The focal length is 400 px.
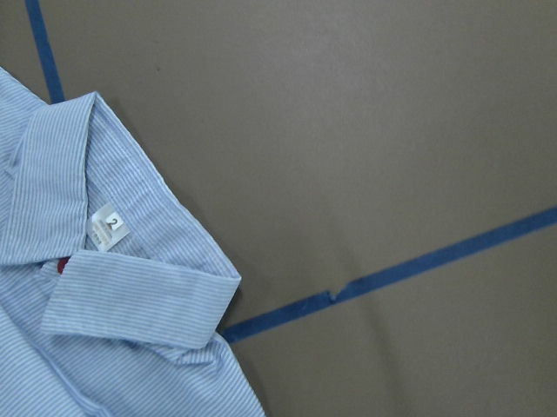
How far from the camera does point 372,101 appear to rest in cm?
26.3

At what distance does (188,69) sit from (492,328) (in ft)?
0.83

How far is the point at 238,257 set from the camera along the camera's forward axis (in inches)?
9.91

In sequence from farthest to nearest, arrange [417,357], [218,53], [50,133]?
[218,53], [50,133], [417,357]

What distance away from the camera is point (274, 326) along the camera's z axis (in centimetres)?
24.3

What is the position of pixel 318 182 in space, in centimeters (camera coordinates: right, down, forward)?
(2.5, -1.6, 25.6)

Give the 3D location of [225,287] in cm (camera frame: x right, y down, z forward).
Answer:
(-3.1, 4.7, 23.4)

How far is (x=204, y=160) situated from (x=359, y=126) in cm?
10.4

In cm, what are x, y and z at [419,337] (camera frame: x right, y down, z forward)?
(8.2, 7.6, 23.6)

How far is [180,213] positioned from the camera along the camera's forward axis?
255mm

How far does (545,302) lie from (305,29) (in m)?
0.23

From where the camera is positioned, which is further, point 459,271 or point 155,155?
point 155,155

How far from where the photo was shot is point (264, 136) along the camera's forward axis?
0.26 m

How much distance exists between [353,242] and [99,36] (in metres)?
0.23

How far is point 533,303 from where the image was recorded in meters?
0.23

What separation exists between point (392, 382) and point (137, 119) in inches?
9.13

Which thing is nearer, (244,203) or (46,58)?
(244,203)

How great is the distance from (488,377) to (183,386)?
176 millimetres

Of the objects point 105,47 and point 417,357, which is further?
point 105,47

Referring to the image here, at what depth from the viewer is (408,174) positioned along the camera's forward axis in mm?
252

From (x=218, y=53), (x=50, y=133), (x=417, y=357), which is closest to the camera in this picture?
(x=417, y=357)

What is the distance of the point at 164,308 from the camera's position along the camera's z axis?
23.5 centimetres

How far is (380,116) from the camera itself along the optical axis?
26.0cm
